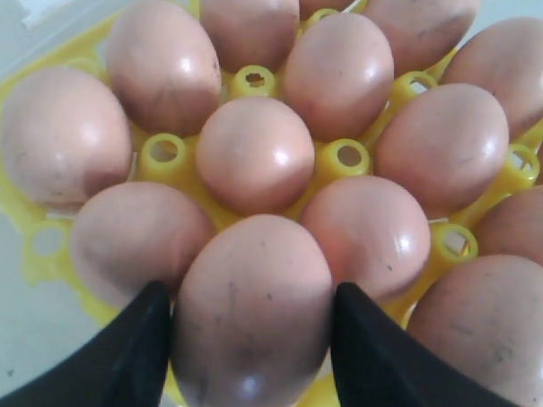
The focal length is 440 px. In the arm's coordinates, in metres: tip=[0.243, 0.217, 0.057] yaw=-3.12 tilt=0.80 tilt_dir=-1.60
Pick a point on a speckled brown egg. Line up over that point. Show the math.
Speckled brown egg: at (252, 323)
Spot straight below the gripper: (251, 313)
Error right in the image ≈ -0.001 m
Error up in the image ≈ -0.007 m
Image right, in the arm's axes = (cos(yaw), sin(yaw)) = (cos(-3.12), sin(-3.12)) = (-1.000, -0.022)
Image up, in the arm's axes = (-sin(yaw), cos(yaw)) = (0.022, -1.000)
Move = error right * image right + error up * image up = -0.001 * (-1.000, -0.022) + (-0.007) * (0.022, -1.000) = (0.001, 0.007) m
New position = tip + move = (0.243, 0.217) + (0.001, 0.007) = (0.244, 0.224) m
Distance to move = sqrt(0.001^2 + 0.007^2) = 0.007 m
Already lined up (within 0.02 m)? 0.007 < 0.02, so yes
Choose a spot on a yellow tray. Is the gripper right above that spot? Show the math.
Yellow tray: at (31, 242)
Spot straight below the gripper: (251, 313)
Error right in the image ≈ -0.072 m
Error up in the image ≈ 0.027 m
Image right, in the arm's axes = (cos(yaw), sin(yaw)) = (cos(-3.12), sin(-3.12)) = (-1.000, -0.022)
Image up, in the arm's axes = (-sin(yaw), cos(yaw)) = (0.022, -1.000)
Move = error right * image right + error up * image up = -0.072 * (-1.000, -0.022) + 0.027 * (0.022, -1.000) = (0.073, -0.025) m
New position = tip + move = (0.243, 0.217) + (0.073, -0.025) = (0.316, 0.192) m
Distance to move = sqrt(0.073^2 + (-0.025)^2) = 0.077 m
Lined up (within 0.02 m)? 0.077 >= 0.02, so no
